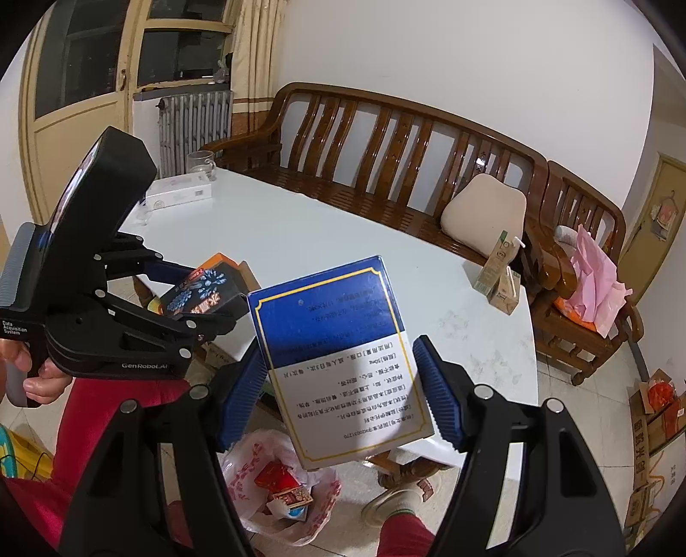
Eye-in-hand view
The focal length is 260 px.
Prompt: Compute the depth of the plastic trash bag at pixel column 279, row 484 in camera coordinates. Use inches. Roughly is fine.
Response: Maybe 20 in.

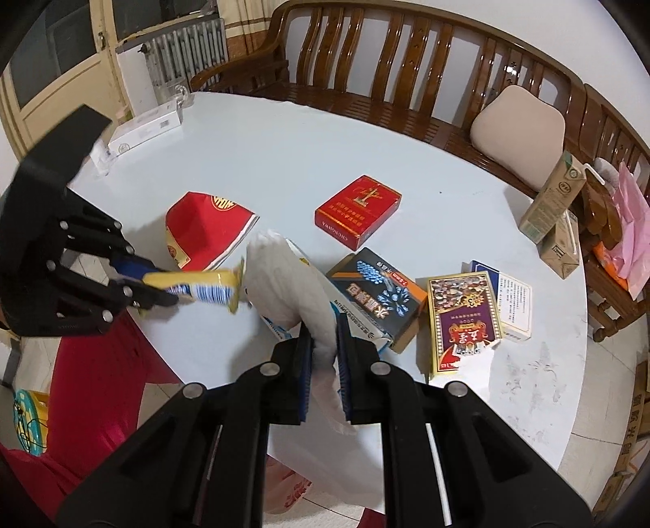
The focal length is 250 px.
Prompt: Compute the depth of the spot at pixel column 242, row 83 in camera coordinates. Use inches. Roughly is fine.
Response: Maybe 42 in.

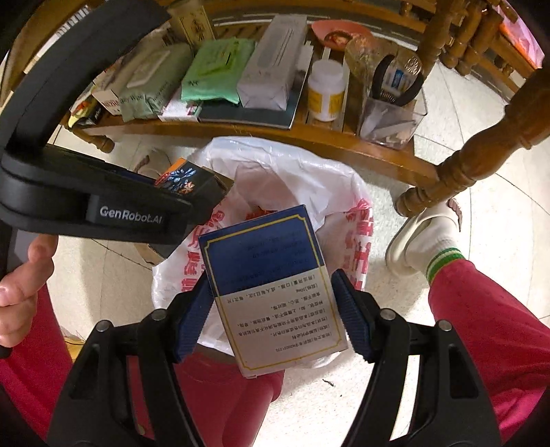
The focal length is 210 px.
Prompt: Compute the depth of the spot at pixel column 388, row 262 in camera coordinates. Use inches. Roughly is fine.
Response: Maybe 15 in.

